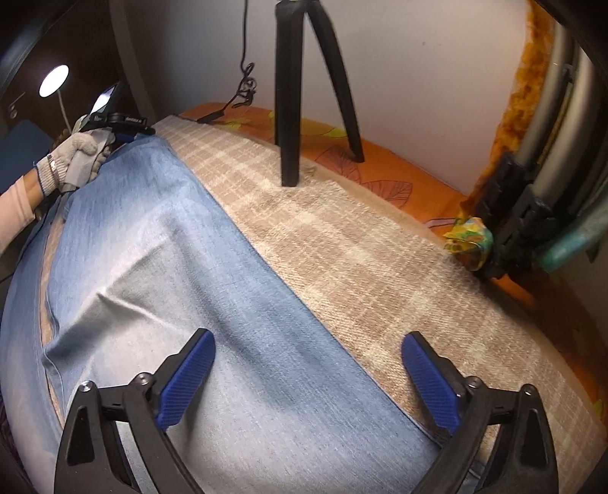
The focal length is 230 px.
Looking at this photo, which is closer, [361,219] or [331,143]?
[361,219]

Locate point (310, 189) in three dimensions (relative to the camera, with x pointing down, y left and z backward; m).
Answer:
(-0.052, -0.002, -0.166)

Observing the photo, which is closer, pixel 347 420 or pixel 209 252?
pixel 347 420

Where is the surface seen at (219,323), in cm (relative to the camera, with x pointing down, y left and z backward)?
(3.3, 4.6, -11.3)

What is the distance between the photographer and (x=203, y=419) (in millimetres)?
85

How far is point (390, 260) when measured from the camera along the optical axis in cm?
13.0

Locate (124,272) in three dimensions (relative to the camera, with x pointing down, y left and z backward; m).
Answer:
(0.008, 0.126, -0.127)

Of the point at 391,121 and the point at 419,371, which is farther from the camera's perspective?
the point at 391,121

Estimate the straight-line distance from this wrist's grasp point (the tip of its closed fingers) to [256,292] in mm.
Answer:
35

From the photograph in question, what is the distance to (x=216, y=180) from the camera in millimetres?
182

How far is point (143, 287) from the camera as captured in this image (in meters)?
0.126

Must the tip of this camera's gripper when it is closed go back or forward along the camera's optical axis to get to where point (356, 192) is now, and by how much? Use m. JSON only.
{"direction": "forward", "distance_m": 0.033}

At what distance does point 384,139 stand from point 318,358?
19.3 centimetres

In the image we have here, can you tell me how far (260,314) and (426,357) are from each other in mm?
81

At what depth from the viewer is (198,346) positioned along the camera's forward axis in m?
0.090

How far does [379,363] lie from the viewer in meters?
0.102

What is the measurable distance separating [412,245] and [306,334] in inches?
3.29

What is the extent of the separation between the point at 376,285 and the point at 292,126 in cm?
12.1

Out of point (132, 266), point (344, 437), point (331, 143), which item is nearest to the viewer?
point (344, 437)

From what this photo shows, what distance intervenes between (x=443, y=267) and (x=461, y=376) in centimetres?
7.6

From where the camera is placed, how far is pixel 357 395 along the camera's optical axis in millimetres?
94

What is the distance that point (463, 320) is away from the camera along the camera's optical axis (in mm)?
107

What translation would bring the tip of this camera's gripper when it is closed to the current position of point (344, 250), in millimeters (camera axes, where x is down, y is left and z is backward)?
(-42, -20, -7)

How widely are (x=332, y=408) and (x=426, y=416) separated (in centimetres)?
4.7

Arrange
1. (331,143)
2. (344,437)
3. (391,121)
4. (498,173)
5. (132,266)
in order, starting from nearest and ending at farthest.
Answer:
(344,437)
(498,173)
(132,266)
(391,121)
(331,143)

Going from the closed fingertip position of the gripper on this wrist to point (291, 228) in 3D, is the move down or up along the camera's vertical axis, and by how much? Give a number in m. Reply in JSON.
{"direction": "up", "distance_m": 0.057}

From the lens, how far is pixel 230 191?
0.172 meters
